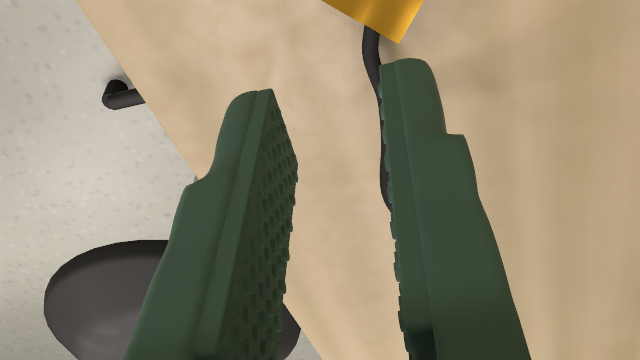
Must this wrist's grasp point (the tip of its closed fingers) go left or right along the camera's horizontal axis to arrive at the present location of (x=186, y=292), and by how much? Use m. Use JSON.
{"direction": "left", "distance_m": 0.023}

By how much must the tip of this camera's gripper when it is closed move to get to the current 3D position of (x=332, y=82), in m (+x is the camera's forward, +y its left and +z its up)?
(0.164, -0.002, 0.029)

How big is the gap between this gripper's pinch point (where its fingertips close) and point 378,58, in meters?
0.14

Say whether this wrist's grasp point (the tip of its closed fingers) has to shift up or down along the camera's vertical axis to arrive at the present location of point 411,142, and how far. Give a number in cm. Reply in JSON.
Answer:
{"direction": "down", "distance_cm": 1.7}

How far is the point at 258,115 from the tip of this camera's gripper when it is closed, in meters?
0.03

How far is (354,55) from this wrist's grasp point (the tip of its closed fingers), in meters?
0.16

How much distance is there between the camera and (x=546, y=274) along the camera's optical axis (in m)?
0.44

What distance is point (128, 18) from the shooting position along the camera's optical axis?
280 millimetres

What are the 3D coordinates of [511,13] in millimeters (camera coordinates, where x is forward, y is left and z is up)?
(279, -92, 80)

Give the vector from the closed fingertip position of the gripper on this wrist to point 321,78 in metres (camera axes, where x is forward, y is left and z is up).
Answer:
(0.162, 0.003, 0.030)

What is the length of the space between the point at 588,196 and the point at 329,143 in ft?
0.57

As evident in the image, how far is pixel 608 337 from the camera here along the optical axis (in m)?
0.51

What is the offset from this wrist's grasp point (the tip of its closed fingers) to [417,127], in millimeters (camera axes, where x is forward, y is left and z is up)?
(-44, -13, -14)

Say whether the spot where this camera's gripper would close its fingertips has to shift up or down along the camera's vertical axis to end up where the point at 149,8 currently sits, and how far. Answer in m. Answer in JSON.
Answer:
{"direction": "up", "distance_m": 0.059}

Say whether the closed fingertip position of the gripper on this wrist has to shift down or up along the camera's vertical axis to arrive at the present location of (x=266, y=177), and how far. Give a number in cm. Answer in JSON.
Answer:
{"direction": "down", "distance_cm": 2.3}

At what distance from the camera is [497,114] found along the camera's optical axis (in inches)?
12.78

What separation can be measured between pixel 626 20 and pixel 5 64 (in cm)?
120.8

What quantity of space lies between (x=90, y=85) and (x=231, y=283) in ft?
4.10

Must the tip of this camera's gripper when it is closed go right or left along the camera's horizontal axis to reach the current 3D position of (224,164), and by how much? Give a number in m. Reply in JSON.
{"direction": "left", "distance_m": 0.022}

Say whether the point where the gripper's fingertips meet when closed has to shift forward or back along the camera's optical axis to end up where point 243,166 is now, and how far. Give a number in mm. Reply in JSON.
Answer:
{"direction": "back", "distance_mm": 39}
